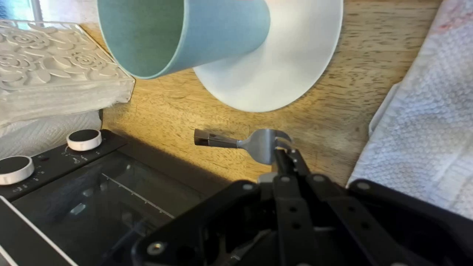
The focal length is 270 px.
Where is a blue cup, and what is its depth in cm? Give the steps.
Location: (168, 36)
Endpoints: (104, 39), (265, 39)
Apparent span = 265 - 104 = 161 px
Actual span ~ 13.9 cm
Distance from the camera = focal length * actual span / apparent span = 270 * 13.9 / 161 = 23.3 cm
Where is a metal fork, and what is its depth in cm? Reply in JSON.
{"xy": [266, 139], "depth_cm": 18.5}
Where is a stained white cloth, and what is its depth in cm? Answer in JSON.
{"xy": [416, 158], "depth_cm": 22.4}
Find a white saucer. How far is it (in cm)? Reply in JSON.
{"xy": [257, 81], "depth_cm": 28.3}
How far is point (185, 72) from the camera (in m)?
0.345
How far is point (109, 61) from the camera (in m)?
0.400
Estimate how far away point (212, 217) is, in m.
0.099
